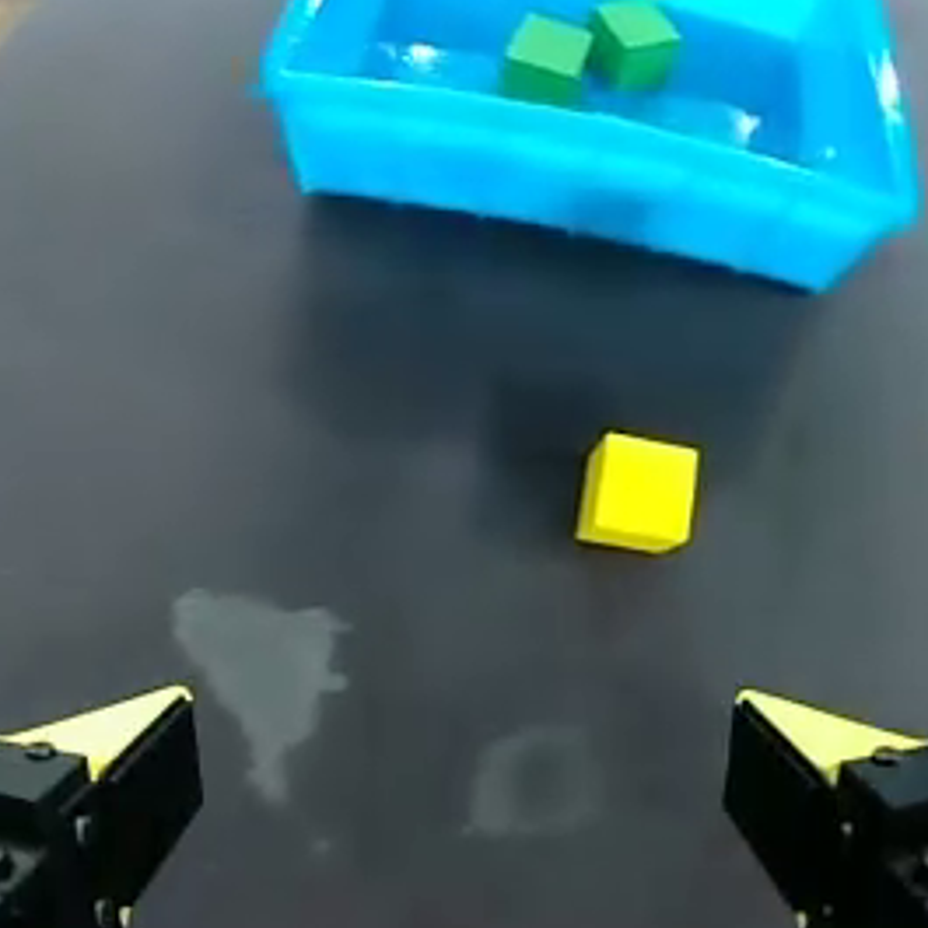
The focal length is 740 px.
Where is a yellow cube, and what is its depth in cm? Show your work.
Location: (642, 481)
Edge pixels: (630, 549), (648, 438)
Apparent size = √((648 − 630)² + (549 − 438)²) = 112 px
Real size ≈ 3.5 cm
Depth = focal length × real size ÷ apparent size = 740 × 3.5 ÷ 112 = 23.1 cm
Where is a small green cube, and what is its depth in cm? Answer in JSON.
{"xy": [632, 36], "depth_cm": 26.9}
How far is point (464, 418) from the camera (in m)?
0.26
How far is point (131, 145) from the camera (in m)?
0.29
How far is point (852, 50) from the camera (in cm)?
24.5
